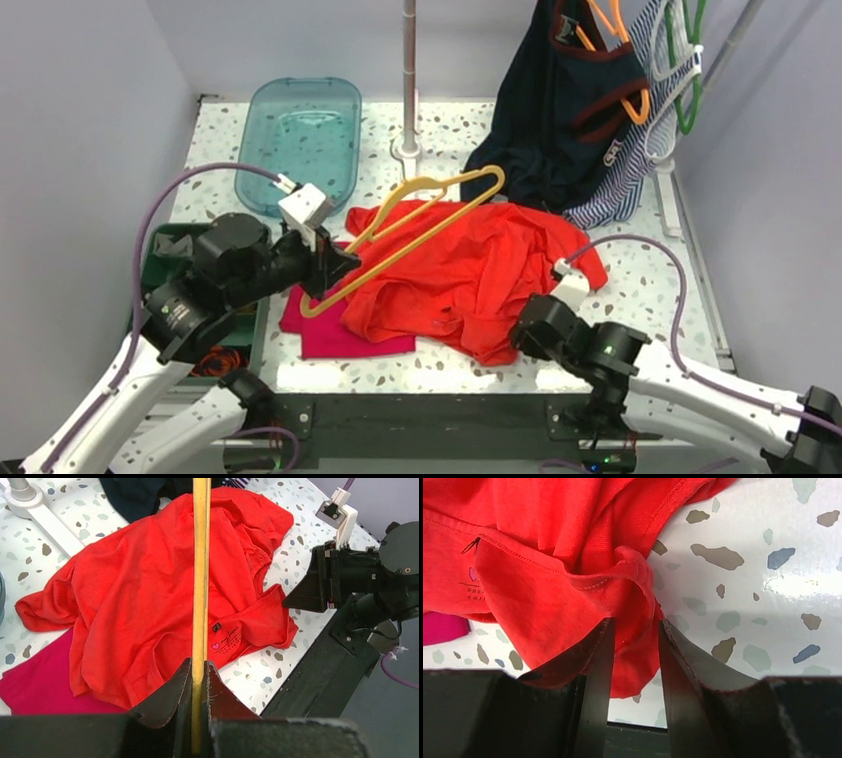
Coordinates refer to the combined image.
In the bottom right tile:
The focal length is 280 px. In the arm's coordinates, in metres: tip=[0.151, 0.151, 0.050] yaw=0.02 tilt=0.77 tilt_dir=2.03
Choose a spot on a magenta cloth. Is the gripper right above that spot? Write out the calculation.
Magenta cloth: pixel (429, 628)
Where the gripper would land: (641, 620)
Error right in the picture ≈ -0.220 m
Error up in the picture ≈ -0.039 m
Picture right, in the arm's axes = (cos(yaw), sin(yaw)) = (cos(0.02), sin(0.02)) = (1.000, 0.020)
Picture up, in the arm's axes = (-sin(yaw), cos(yaw)) = (-0.020, 1.000)
Move = error right * picture right + error up * picture up = -0.220 * (1.000, 0.020) + (-0.039) * (-0.020, 1.000) = (-0.219, -0.043) m
Goal = tip + move = (0.151, 0.151) + (-0.219, -0.043) = (-0.068, 0.108) m
Distance to move = sqrt((-0.219)^2 + (-0.043)^2) = 0.223 m
Lined up (within 0.02 m)? 0.223 >= 0.02, so no
